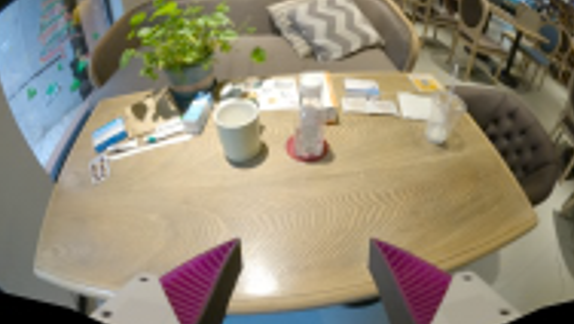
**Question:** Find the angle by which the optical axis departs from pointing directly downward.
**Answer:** About 41 degrees.

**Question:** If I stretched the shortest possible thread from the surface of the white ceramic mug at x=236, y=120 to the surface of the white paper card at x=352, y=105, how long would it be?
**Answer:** About 23.5 cm.

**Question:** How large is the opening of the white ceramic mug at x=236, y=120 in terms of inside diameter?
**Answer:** About 7.7 cm.

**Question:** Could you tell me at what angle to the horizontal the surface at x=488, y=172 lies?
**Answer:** About 0 degrees.

